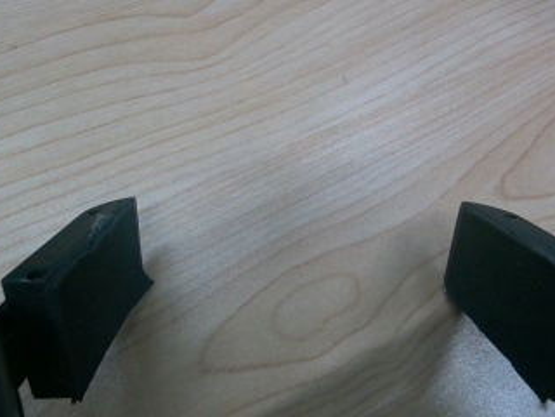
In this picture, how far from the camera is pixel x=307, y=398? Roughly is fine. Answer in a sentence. Looking through the camera, pixel x=307, y=398 is about 9 centimetres away.
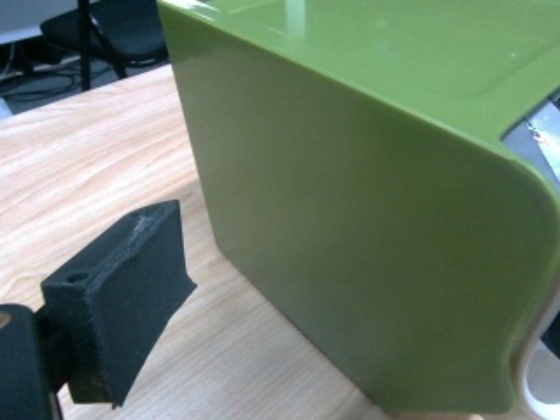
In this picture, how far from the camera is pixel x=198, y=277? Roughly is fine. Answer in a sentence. Looking through the camera, pixel x=198, y=277 is about 20 centimetres away.
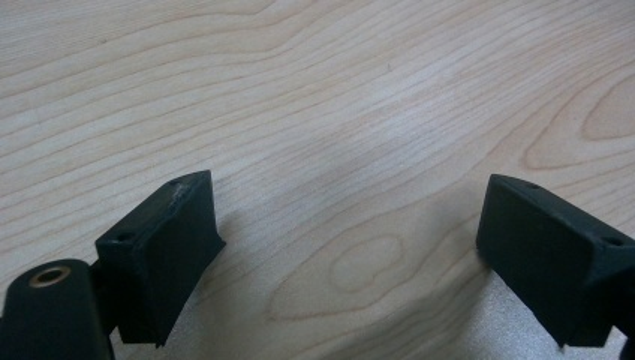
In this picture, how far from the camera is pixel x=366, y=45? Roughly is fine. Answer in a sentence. Looking through the camera, pixel x=366, y=45 is about 14 centimetres away.
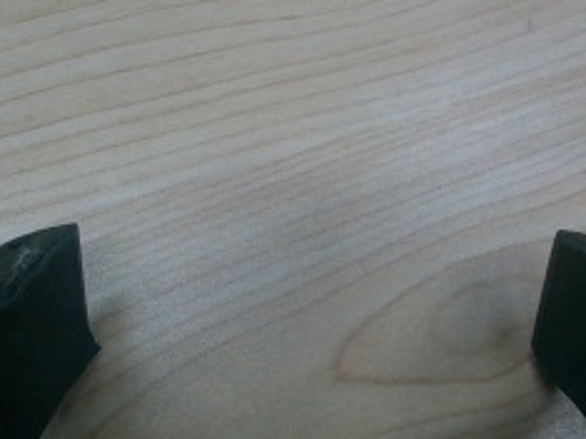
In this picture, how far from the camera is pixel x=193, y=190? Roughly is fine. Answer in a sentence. Looking through the camera, pixel x=193, y=190 is about 11 centimetres away.
